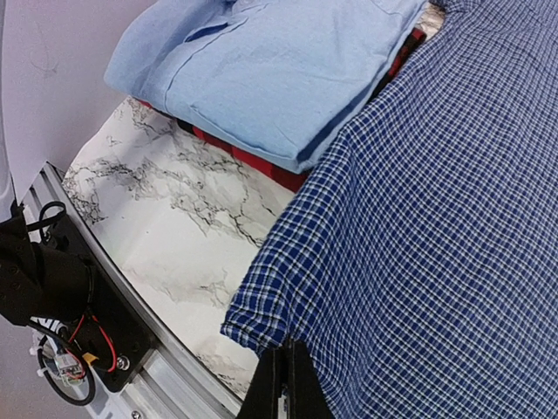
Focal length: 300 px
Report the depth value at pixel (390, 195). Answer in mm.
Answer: The camera is 187 millimetres from pixel (390, 195).
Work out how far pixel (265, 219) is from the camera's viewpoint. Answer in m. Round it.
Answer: The camera is 0.22 metres from pixel (265, 219).
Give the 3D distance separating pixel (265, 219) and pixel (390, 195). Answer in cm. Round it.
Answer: Best guess: 9 centimetres.
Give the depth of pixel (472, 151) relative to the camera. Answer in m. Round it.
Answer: About 0.19 metres from the camera.
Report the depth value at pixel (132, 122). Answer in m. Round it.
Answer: The camera is 0.31 metres from pixel (132, 122).
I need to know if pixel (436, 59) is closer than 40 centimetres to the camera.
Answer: Yes
